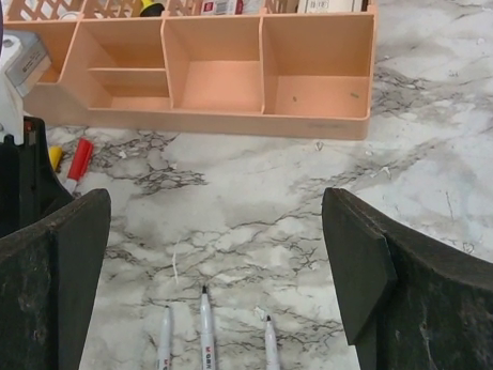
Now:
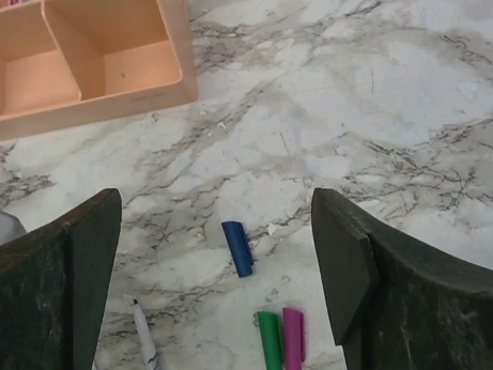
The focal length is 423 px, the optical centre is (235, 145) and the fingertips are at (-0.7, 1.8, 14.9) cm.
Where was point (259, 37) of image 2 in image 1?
[438, 95]
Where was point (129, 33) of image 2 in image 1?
[318, 62]
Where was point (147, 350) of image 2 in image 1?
[272, 369]
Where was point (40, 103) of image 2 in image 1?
[217, 106]
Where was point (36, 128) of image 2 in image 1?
[200, 128]
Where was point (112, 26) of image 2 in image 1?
[310, 52]
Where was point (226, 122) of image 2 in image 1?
[391, 168]
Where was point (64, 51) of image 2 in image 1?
[264, 65]
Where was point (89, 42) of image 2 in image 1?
[276, 61]
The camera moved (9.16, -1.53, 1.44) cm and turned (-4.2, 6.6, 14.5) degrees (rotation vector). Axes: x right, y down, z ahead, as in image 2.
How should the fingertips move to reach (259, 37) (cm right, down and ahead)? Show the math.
Same point in image 1: (438, 95)
Lens distortion: small
Without the rotation = (438, 95) rotated by (4.2, -6.6, -14.5) degrees = (362, 24)
Disparity in x = 362 − 259 = 103 px
Pixels from centre = 362 − 235 = 127 px
Depth = (focal length × move right − pixels from centre × move ahead) ÷ disparity = (423 × 9.16 − 127 × 1.44) ÷ 103 = (3874.68 − 182.88) ÷ 103 = 3691.8 ÷ 103 = 35.8 cm
Right of the camera = (x − centre x) × depth ÷ focal length = (259 − 235) × 35.8 ÷ 423 = 2.0 cm
Down from the camera = (y − centre y) × depth ÷ focal length = (37 − 145) × 35.8 ÷ 423 = -9.1 cm
Offset = (right, down, depth) − fingertips = (2.0, -9.1, 35.8) − (-0.7, 1.8, 14.9) = (2.7, -10.9, 20.9) cm
Would the fingertips close on that exact spot? no
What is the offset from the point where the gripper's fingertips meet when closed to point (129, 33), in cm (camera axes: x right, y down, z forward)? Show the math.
Same point in image 1: (318, 62)
Lens distortion: small
Without the rotation = (318, 62) rotated by (4.2, -6.6, -14.5) degrees = (243, 19)
Disparity in x = 243 − 129 = 114 px
Pixels from centre = 243 − 235 = 8 px
Depth = (focal length × move right − pixels from centre × move ahead) ÷ disparity = (423 × 9.16 − 8 × 1.44) ÷ 114 = (3874.68 − 11.52) ÷ 114 = 3863.16 ÷ 114 = 33.9 cm
Right of the camera = (x − centre x) × depth ÷ focal length = (129 − 235) × 33.9 ÷ 423 = -8.5 cm
Down from the camera = (y − centre y) × depth ÷ focal length = (33 − 145) × 33.9 ÷ 423 = -9.0 cm
Offset = (right, down, depth) − fingertips = (-8.5, -9.0, 33.9) − (-0.7, 1.8, 14.9) = (-7.8, -10.8, 19.0) cm
Would the fingertips close on that exact spot? no
